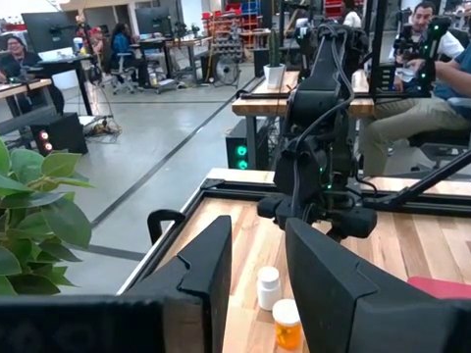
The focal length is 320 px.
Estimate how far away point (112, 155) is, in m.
3.71
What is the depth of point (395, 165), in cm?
223.5
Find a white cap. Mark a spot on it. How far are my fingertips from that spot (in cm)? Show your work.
Where the fingertips would meet: at (263, 235), depth: about 11.0 cm
White cap: at (285, 308), depth: about 48.2 cm
Forward = object depth - fingertip depth = 48.2 - 11.0 = 37.2 cm
Right of the fingertips: about 6.8 cm
Down from the fingertips: about 17.7 cm
Distance = sqrt(forward^2 + right^2 + down^2) = sqrt(37.2^2 + 6.8^2 + 17.7^2) = 41.8 cm
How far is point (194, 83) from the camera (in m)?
6.79
